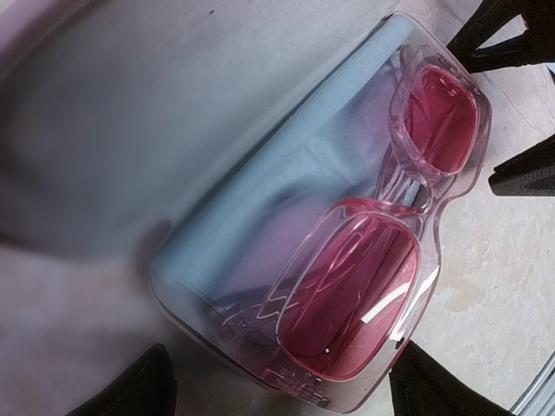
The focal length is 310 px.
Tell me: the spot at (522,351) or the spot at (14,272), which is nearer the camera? Going with the spot at (14,272).
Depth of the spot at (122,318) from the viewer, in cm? 9.4 cm or so.
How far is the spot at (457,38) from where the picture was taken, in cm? Estimated at 11.8 cm.
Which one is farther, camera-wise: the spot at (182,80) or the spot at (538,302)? It would be the spot at (538,302).
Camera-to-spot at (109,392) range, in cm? Somewhere near 6.0 cm.
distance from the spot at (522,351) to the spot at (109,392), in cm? Roughly 21.8 cm in a straight line.
